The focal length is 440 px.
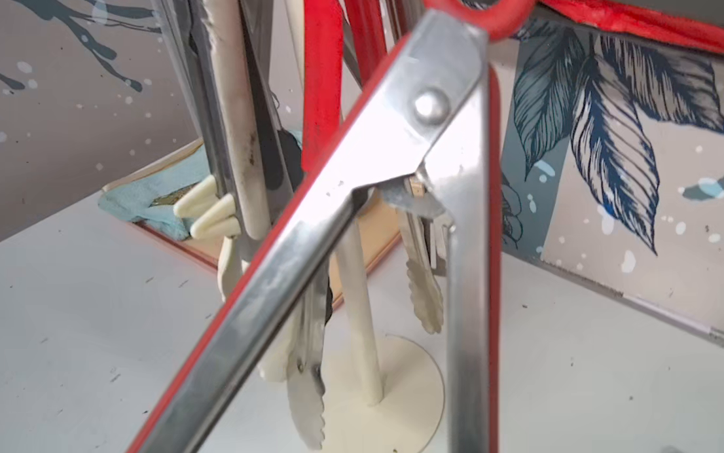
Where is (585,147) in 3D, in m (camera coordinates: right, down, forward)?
(0.273, -0.091, 0.493)

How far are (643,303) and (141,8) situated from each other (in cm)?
82.6

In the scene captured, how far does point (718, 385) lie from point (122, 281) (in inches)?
27.19

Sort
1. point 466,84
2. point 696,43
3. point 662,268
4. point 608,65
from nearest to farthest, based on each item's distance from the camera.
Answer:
point 466,84
point 696,43
point 608,65
point 662,268

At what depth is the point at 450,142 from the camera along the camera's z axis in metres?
0.075

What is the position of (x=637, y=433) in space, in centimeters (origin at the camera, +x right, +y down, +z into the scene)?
(27.0, 19.1, 38.0)

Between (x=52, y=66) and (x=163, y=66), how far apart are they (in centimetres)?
14.7

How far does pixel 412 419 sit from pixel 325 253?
15.06 inches

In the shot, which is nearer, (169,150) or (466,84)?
(466,84)

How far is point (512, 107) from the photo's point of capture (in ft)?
1.739

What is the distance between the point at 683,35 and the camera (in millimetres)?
237

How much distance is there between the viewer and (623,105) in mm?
443

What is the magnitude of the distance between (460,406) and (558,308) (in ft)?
1.573

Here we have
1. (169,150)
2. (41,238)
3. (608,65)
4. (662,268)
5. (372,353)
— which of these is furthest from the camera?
(169,150)

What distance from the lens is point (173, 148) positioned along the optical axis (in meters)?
0.878

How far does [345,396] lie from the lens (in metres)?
0.450

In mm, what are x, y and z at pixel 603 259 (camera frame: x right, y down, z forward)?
(322, 41, 530)

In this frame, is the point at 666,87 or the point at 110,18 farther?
the point at 110,18

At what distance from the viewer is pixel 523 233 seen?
59.1 centimetres

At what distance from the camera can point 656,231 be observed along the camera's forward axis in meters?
0.480

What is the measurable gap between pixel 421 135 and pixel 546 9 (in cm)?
27.9

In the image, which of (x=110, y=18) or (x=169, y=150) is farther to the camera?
(x=169, y=150)

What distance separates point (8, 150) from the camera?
707 mm
